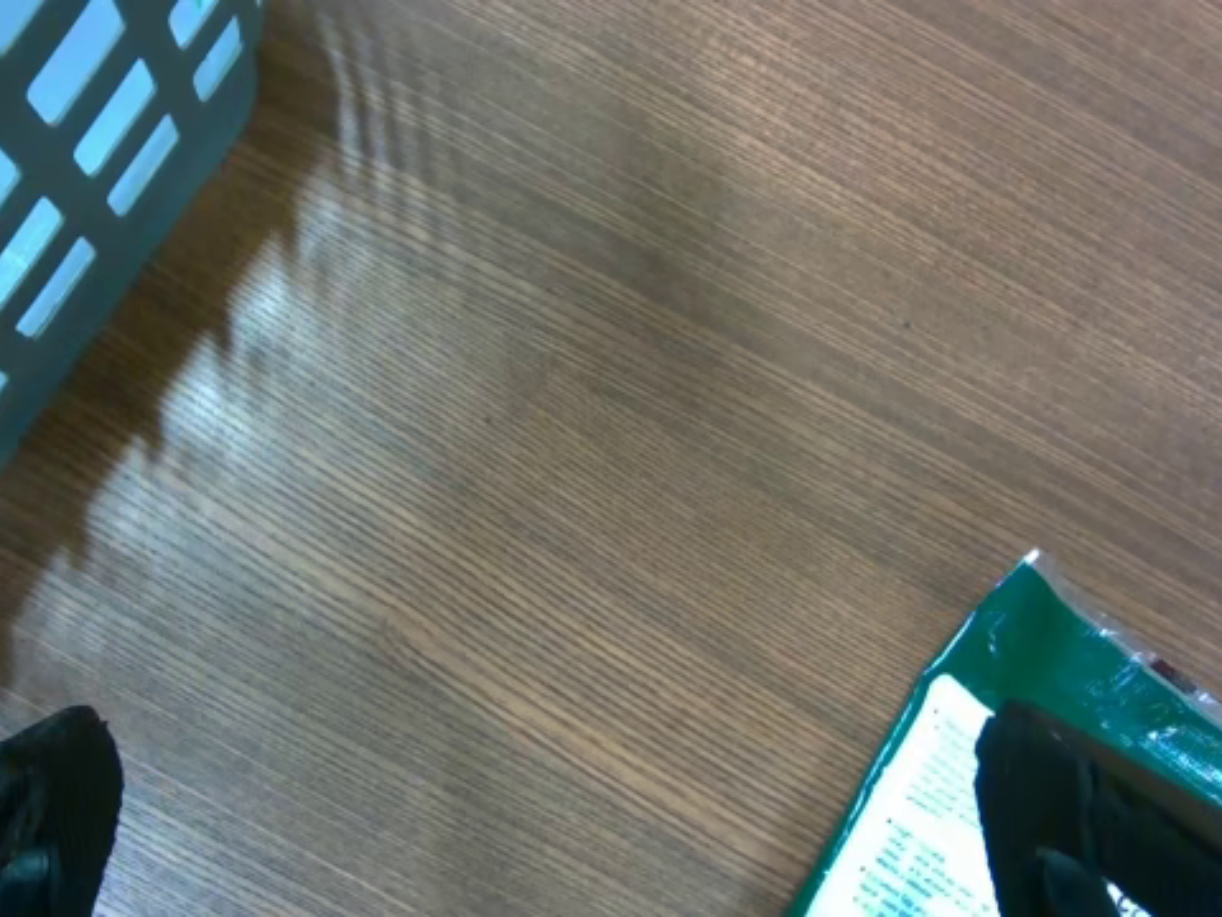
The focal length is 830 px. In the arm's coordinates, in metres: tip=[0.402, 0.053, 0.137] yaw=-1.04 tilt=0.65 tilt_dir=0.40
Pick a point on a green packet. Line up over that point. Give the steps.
Green packet: pixel (1037, 650)
Going straight down, the gripper lands at: (495, 669)
Error right in the picture: about 0.164 m
Error up in the picture: about 0.006 m
Picture right, in the arm's axes = (cos(yaw), sin(yaw)) = (cos(-1.04), sin(-1.04)) = (0.506, -0.862)
Picture up, in the arm's axes = (-sin(yaw), cos(yaw)) = (0.862, 0.506)
Move = error right * picture right + error up * picture up = 0.164 * (0.506, -0.862) + 0.006 * (0.862, 0.506) = (0.088, -0.138) m
New position = tip + move = (0.402, 0.053) + (0.088, -0.138) = (0.490, -0.085) m
Length of the move = sqrt(0.088^2 + (-0.138)^2) = 0.164 m
Lined up to begin with (within 0.02 m)? 0.164 >= 0.02, so no
